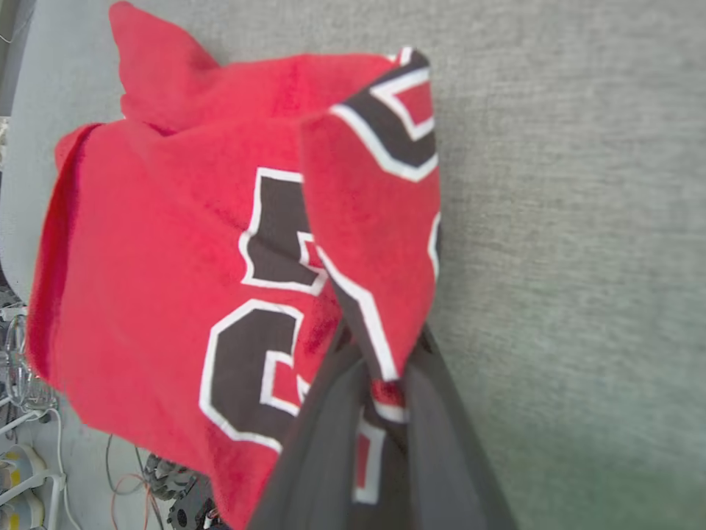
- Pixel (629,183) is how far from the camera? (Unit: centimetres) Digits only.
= 7.6
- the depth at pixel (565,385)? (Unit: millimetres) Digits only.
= 85
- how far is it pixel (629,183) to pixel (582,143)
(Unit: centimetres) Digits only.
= 1.4
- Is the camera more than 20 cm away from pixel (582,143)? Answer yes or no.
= No
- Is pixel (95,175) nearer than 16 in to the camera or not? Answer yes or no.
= Yes
